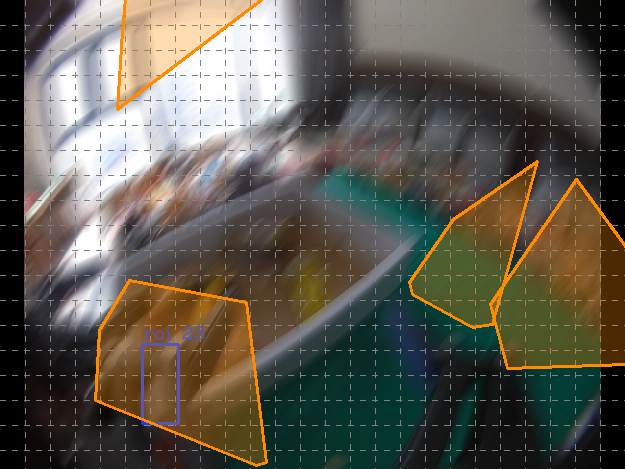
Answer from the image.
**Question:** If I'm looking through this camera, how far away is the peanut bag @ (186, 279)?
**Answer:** Approx. 376 mm.

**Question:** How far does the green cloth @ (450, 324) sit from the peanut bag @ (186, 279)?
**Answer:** Approx. 495 mm.

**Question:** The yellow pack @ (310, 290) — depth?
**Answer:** Approx. 390 mm.

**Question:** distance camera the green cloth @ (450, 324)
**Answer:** Approx. 316 mm.

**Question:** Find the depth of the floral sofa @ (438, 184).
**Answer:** Approx. 843 mm.

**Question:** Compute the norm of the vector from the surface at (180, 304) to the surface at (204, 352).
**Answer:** Approx. 380 mm.

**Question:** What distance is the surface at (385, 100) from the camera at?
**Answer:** Approx. 1173 mm.

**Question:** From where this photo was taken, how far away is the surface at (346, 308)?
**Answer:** Approx. 269 mm.

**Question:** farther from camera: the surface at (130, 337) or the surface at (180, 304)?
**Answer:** The surface at (180, 304).

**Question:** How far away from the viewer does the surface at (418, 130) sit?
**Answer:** Approx. 1145 mm.

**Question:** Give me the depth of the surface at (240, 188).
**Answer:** Approx. 844 mm.

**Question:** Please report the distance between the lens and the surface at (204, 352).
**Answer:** Approx. 72 mm.

